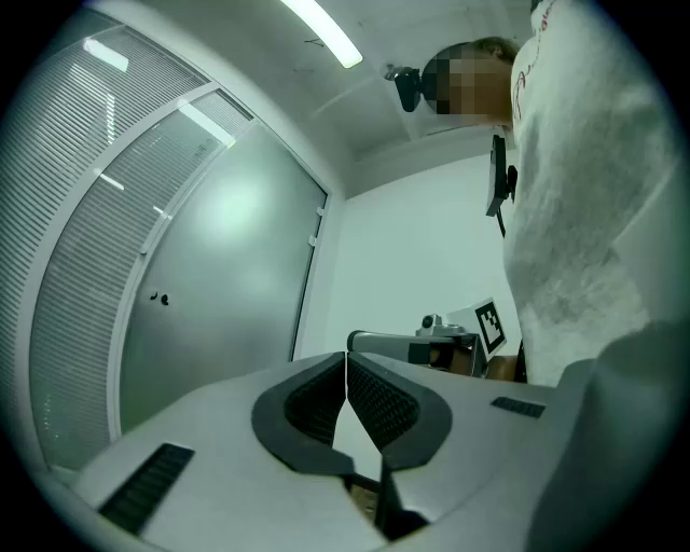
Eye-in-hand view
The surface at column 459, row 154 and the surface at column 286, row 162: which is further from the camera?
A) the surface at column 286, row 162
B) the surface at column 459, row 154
B)
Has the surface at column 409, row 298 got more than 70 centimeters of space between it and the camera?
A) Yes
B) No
A)
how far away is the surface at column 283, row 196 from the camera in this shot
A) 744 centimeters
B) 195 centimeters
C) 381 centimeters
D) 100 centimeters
D)
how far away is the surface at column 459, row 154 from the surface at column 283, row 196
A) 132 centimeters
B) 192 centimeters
B)
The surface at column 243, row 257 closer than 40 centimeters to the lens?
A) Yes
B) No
B)
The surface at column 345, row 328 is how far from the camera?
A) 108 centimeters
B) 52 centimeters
A)
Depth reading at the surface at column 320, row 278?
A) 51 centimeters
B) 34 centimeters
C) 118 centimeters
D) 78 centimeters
C)
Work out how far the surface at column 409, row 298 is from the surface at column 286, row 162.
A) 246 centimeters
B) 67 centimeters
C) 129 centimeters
C)
